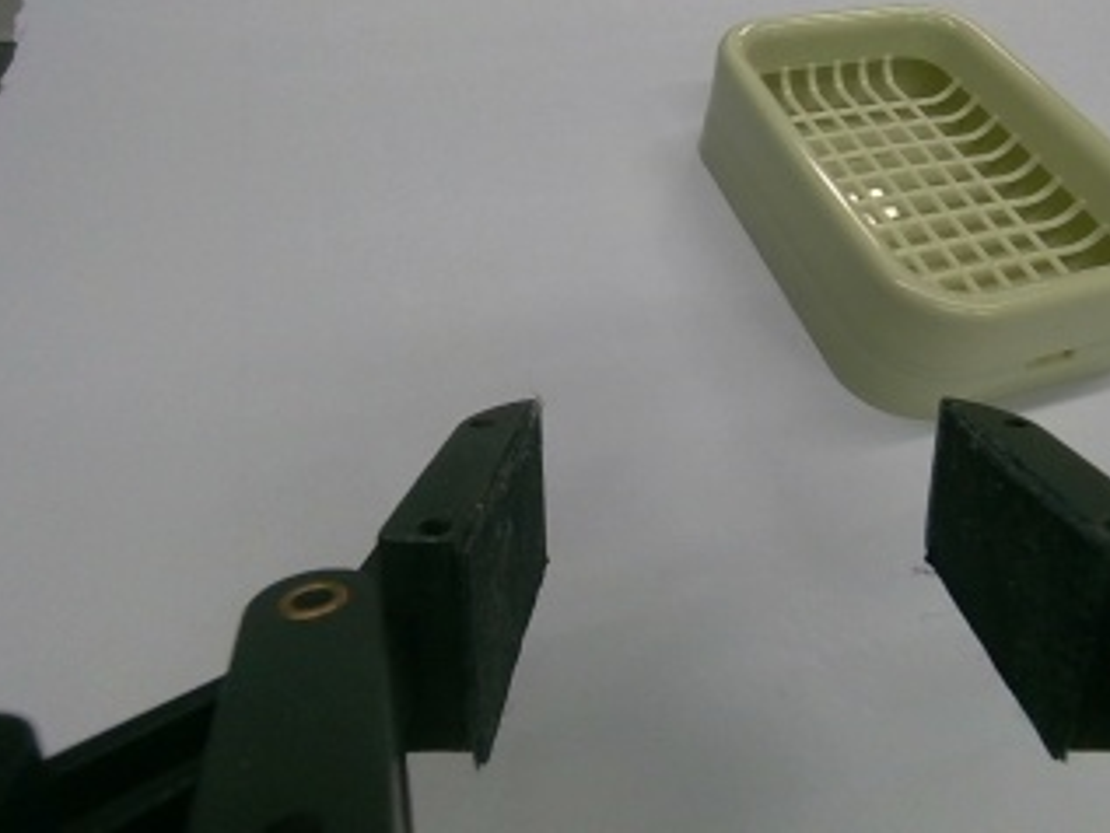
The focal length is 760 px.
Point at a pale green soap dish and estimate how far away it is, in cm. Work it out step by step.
Pixel: (982, 246)
Edge pixels: (725, 38), (1099, 370)
Size in the image = √((1099 - 725)² + (370 - 38)²) = 500 px
True size ≈ 13.0 cm
Depth = focal length · true size / size in the image = 760 · 13.0 / 500 = 19.8 cm
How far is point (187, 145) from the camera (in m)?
0.214
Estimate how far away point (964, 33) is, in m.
0.224
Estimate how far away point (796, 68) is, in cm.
22.2
